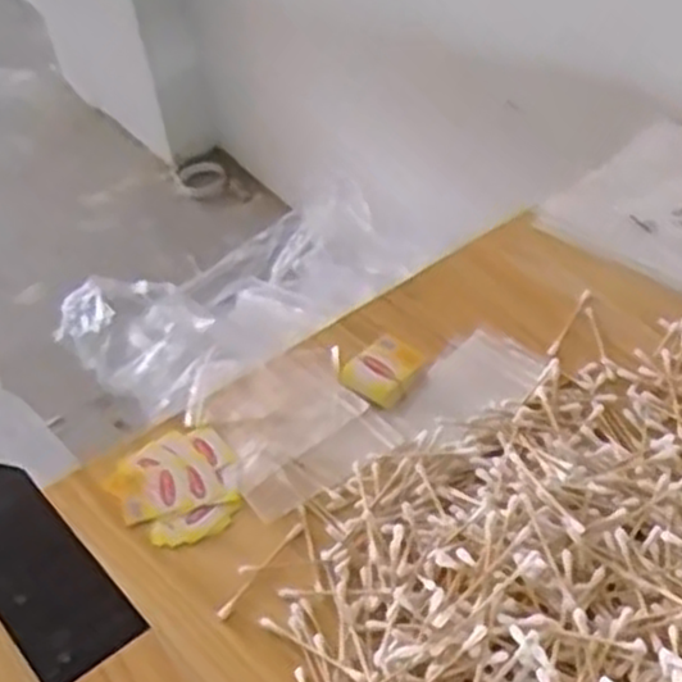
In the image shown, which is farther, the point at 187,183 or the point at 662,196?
the point at 187,183

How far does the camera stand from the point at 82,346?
1.264 meters

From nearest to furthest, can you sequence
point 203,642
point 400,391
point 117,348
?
point 203,642, point 400,391, point 117,348

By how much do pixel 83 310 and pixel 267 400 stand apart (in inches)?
27.74

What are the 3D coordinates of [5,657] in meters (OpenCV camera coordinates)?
(-0.183, 0.173, 0.516)

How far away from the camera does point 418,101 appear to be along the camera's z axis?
1.588 m

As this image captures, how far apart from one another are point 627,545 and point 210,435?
27.7 centimetres

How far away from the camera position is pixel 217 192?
5.716 ft

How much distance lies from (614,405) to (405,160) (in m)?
1.075

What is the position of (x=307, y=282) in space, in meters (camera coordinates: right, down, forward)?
(-0.048, -0.084, 1.359)

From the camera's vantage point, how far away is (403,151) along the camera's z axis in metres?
1.596

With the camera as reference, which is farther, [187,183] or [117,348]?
[187,183]

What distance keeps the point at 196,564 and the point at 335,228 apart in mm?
804

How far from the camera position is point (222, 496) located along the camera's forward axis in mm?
586

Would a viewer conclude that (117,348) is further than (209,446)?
Yes

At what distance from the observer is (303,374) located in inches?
25.61

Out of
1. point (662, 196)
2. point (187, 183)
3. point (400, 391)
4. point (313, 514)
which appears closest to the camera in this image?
point (313, 514)

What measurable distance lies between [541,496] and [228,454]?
0.209 meters

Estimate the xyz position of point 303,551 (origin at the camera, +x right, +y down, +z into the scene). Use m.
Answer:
(-0.022, 0.124, 0.548)

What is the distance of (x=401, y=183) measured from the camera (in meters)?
1.619

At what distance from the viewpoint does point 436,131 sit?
5.237 ft

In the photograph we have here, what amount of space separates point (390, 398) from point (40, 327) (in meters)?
0.830

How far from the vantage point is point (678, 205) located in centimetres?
72.9
